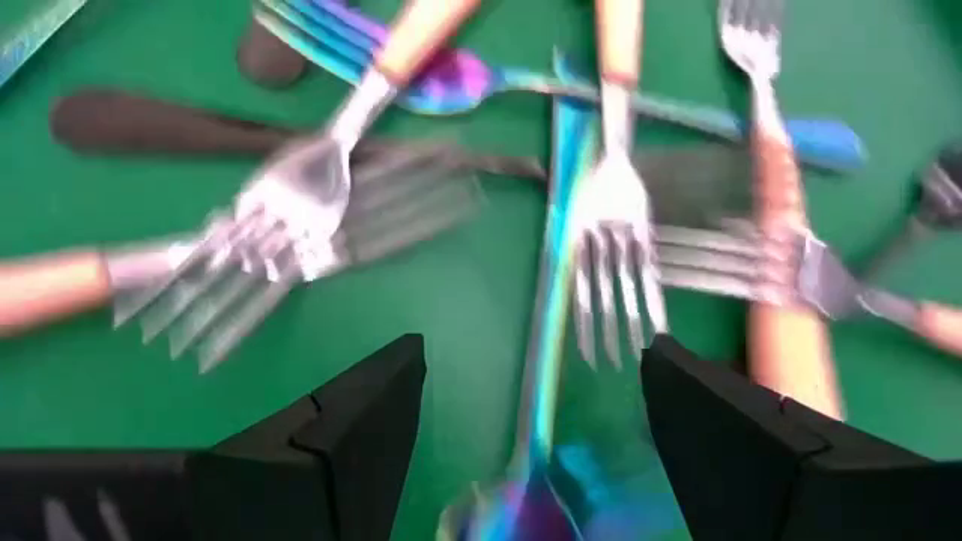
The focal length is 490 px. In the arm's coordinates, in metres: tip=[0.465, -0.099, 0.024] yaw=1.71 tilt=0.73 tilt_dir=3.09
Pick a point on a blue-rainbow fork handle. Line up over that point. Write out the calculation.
Blue-rainbow fork handle: pixel (544, 382)
Spot straight below the gripper: (499, 379)
Gap right in the picture ≈ 0.013 m
Gap up in the picture ≈ 0.000 m
Picture right, in the arm's axes = (cos(yaw), sin(yaw)) = (cos(1.71), sin(1.71)) = (-0.139, 0.990)
Picture up, in the arm's axes = (-sin(yaw), cos(yaw)) = (-0.990, -0.139)
Move = gap right × picture right + gap up × picture up = 0.013 × (-0.139, 0.990) + 0.000 × (-0.990, -0.139) = (-0.002, 0.013) m
Goal = tip + move = (0.465, -0.099) + (-0.002, 0.013) = (0.463, -0.086) m
Length of the move = √((-0.002)² + 0.013²) = 0.013 m
Lined up already (within 0.02 m)? 0.013 < 0.02, so yes
